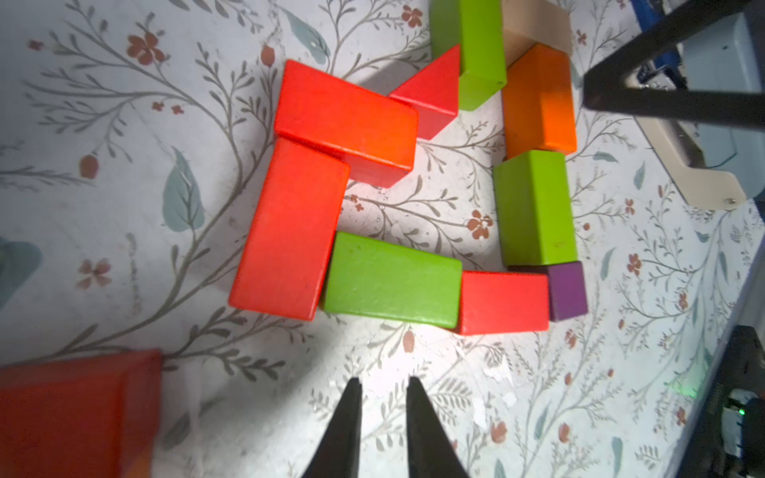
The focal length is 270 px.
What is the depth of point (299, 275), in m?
0.10
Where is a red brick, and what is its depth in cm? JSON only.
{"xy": [503, 302], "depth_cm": 13.4}
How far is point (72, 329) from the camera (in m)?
0.10
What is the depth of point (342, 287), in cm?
10.2
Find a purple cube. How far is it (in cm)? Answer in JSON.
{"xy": [567, 290], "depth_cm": 15.1}
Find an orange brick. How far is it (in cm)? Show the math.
Location: (538, 96)
Edge pixels: (534, 45), (541, 149)
Span in pixels = sqrt((541 - 534)**2 + (149 - 45)**2) = 104 px
True span ~ 6.1 cm
Depth = focal length * true span / span in pixels = 270 * 6.1 / 104 = 15.8 cm
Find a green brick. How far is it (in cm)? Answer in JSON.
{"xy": [393, 281], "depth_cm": 11.1}
